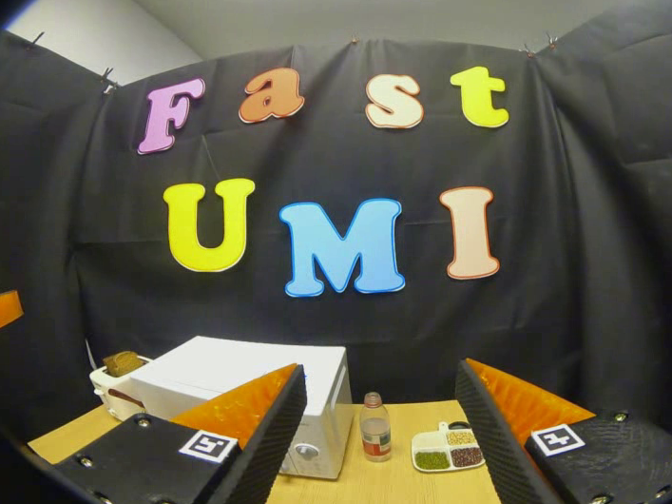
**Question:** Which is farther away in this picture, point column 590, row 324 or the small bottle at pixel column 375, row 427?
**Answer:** point column 590, row 324

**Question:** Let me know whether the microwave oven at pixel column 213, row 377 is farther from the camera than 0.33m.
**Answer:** yes

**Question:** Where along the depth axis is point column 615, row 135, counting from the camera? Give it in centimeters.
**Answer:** approximately 46.5cm

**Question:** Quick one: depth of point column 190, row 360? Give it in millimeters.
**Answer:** approximately 576mm

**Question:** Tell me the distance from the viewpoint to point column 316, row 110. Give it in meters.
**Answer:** approximately 0.847m

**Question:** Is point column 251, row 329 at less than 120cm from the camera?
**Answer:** yes

